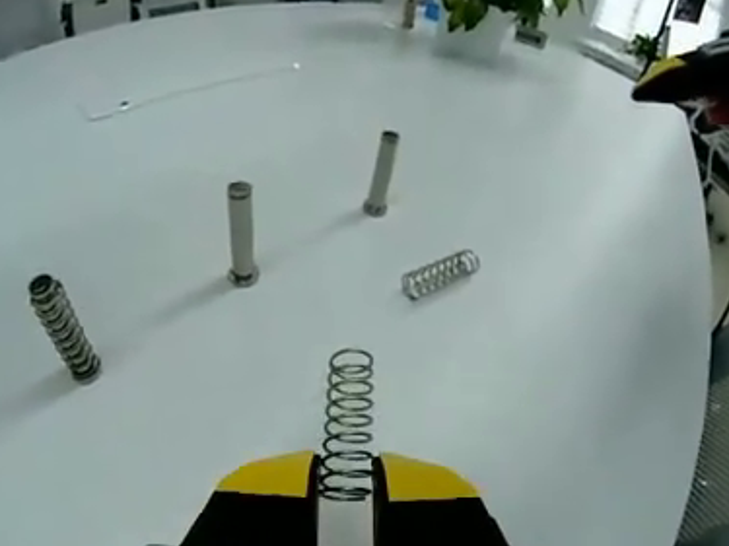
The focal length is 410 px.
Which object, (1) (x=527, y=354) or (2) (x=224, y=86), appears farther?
(2) (x=224, y=86)

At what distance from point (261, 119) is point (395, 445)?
1.059 feet

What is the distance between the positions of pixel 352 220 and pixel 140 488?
0.20 meters

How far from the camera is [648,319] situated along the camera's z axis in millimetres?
248

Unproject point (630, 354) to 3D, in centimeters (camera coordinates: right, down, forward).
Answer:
(17.1, 5.3, 22.0)

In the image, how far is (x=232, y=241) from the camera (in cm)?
19.7

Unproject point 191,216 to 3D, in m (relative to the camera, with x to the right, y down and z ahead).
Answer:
(-0.112, -0.036, 0.249)

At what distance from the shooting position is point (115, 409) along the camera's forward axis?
14.9 centimetres

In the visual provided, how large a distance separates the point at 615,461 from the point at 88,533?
0.790 ft

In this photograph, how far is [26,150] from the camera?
0.28m

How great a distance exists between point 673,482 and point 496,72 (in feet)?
2.41

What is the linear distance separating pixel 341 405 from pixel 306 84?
40.9 centimetres

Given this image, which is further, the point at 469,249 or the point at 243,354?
the point at 469,249

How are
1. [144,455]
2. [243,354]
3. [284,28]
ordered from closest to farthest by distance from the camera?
[144,455]
[243,354]
[284,28]

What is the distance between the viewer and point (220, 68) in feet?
1.56

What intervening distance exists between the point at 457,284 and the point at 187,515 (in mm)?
189

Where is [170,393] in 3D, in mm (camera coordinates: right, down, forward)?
(-85, 53, 161)

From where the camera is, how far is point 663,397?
7.78 inches

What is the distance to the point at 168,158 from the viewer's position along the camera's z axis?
0.30m

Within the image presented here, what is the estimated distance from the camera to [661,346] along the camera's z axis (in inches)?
9.00

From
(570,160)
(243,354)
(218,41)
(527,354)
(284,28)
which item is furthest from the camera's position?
(284,28)

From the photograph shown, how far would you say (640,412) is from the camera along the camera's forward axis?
0.19m

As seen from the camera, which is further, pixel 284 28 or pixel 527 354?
pixel 284 28
